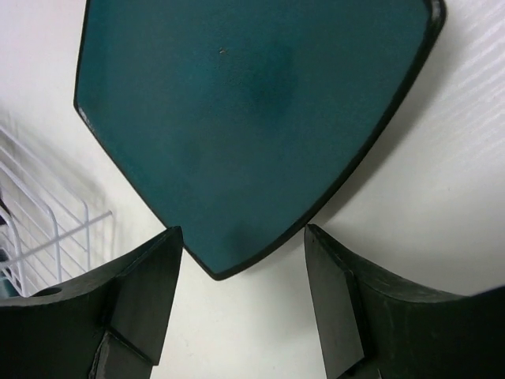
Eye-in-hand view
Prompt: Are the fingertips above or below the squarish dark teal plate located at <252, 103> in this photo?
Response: below

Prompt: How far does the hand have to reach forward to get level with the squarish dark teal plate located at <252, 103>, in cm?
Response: 4.9 centimetres

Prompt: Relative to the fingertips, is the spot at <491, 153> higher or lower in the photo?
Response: higher

